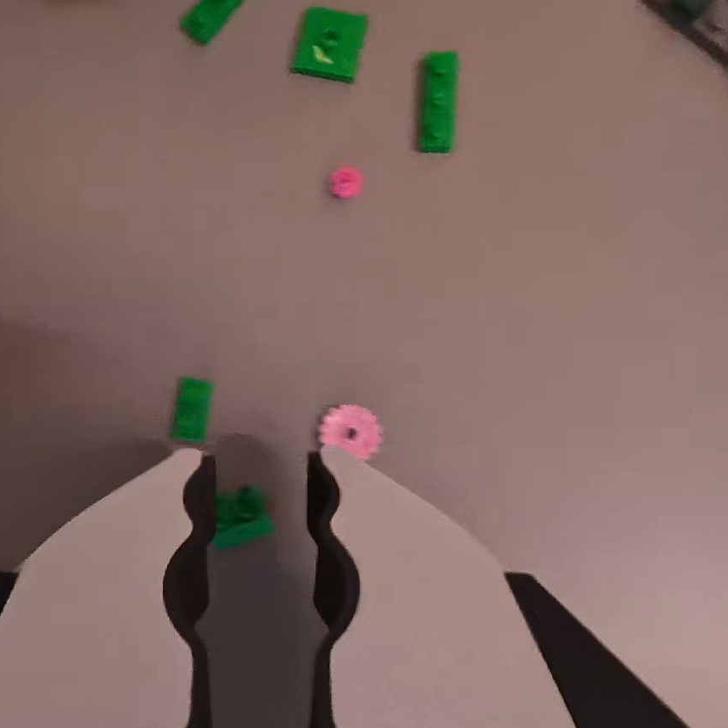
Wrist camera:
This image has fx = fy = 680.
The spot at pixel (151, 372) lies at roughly 18.1 cm from the camera.
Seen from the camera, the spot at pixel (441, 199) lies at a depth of 19.4 cm.
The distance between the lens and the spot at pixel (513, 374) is 18.6 cm.
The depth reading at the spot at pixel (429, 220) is 19.3 cm.
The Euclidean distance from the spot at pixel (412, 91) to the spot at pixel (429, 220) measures 3.4 cm.
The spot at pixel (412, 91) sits 20.0 cm from the camera.
